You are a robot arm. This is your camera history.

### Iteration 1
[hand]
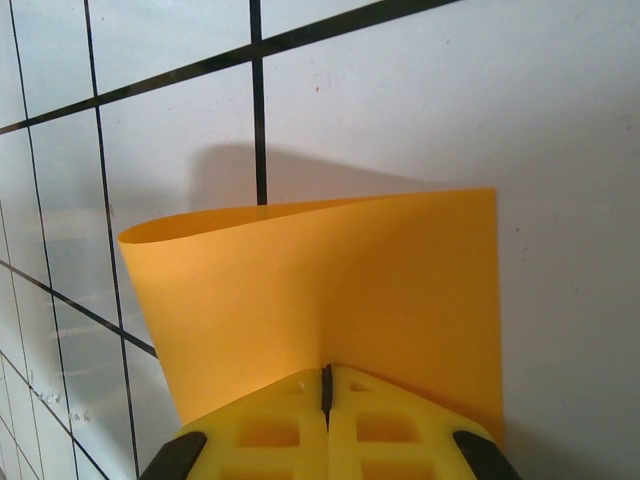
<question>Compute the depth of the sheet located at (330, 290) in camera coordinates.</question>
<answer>About 8.5 centimeters.</answer>
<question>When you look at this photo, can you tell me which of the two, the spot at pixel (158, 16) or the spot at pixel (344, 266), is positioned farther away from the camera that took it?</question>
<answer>The spot at pixel (158, 16).</answer>
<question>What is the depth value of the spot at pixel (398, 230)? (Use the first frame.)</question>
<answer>About 7.4 centimeters.</answer>

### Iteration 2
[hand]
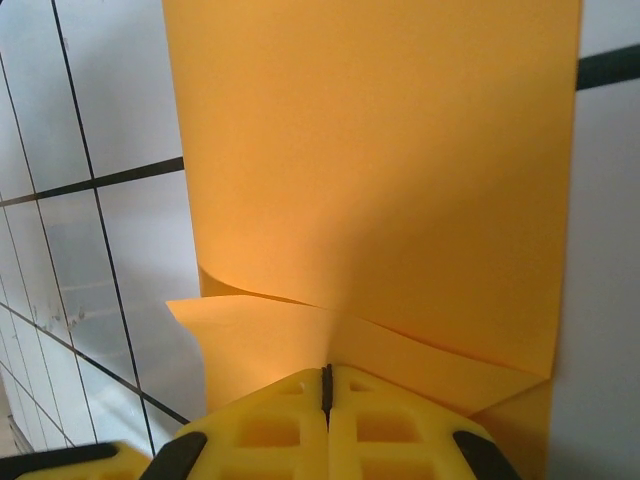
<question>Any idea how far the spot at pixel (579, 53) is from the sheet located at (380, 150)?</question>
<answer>About 3.2 centimeters.</answer>
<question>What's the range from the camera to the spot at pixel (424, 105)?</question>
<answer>About 6.5 centimeters.</answer>
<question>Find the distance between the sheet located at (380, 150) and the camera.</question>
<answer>About 7.3 centimeters.</answer>
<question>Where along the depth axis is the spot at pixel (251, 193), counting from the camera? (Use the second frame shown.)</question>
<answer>About 9.9 centimeters.</answer>

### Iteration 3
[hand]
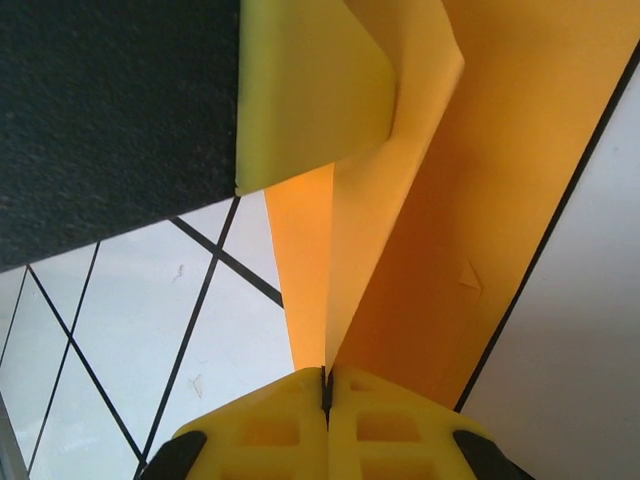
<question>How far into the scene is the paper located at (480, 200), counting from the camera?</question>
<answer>About 9.3 centimeters.</answer>
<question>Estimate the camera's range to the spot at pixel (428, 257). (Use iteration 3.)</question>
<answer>About 9.8 centimeters.</answer>
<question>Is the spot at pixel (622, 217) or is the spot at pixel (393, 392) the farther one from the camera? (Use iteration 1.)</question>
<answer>The spot at pixel (393, 392).</answer>

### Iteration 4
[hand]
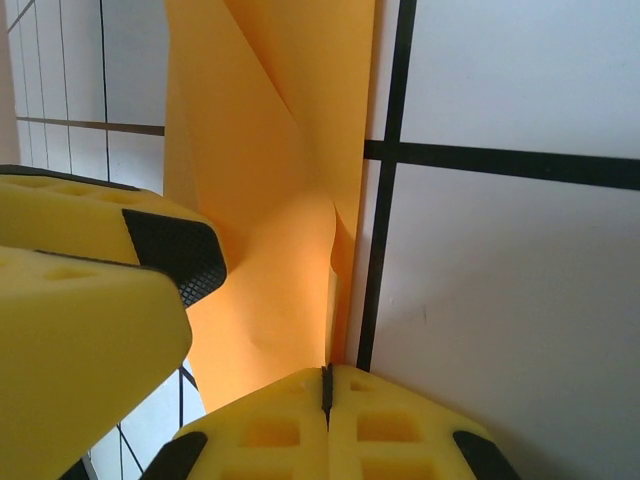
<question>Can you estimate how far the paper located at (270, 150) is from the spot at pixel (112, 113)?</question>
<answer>About 15.0 centimeters.</answer>
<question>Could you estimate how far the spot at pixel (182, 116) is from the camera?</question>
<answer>About 14.5 centimeters.</answer>
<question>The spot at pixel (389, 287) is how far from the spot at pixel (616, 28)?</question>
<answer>About 5.4 centimeters.</answer>
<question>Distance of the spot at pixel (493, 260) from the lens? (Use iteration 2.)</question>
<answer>About 6.3 centimeters.</answer>
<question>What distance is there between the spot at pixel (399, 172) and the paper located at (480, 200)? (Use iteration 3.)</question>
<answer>About 2.7 centimeters.</answer>

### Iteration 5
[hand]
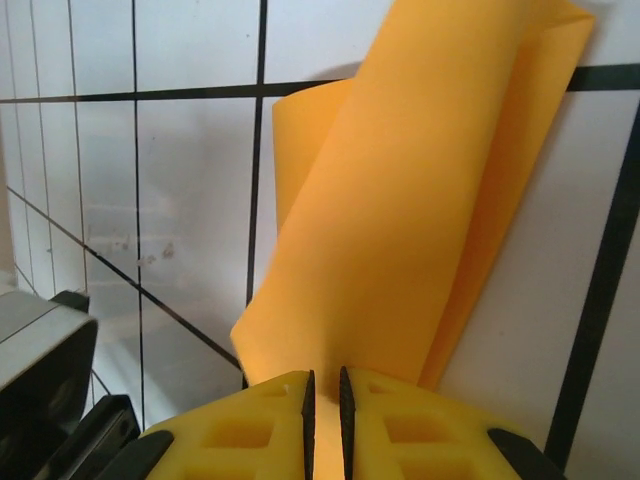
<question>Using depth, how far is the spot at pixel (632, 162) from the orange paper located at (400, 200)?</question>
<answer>About 3.8 centimeters.</answer>
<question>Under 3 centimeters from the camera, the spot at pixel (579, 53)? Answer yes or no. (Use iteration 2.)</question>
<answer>No.</answer>
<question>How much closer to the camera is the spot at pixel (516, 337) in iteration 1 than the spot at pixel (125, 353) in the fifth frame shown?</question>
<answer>18.1 centimeters.</answer>
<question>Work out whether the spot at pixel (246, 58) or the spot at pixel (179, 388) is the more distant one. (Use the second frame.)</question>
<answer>The spot at pixel (179, 388).</answer>
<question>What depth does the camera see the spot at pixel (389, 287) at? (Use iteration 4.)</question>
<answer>About 8.3 centimeters.</answer>
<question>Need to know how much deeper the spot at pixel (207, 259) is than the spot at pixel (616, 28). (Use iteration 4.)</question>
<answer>About 4.5 centimeters.</answer>
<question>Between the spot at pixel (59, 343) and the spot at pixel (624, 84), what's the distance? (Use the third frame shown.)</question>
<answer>About 28.9 centimeters.</answer>
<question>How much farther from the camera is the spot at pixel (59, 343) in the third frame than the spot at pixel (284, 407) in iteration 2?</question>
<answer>16.8 centimeters.</answer>
